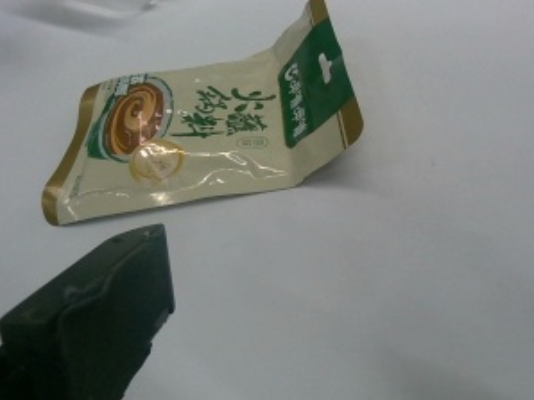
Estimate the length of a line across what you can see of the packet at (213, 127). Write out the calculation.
True size ≈ 17.3 cm
Edge pixels: (44, 194), (346, 76)
Size in pixels = sqrt((346 - 44)^2 + (194 - 76)^2) = 324 px
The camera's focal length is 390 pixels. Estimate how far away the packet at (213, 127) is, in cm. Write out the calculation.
Depth = focal length * true size / size in pixels = 390 * 17.3 / 324 = 20.8 cm
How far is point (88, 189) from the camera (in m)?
0.206
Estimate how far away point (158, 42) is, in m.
0.321
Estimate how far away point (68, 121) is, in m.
0.266
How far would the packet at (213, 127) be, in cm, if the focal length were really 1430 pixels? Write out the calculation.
Depth = focal length * true size / size in pixels = 1430 * 17.3 / 324 = 76.4 cm
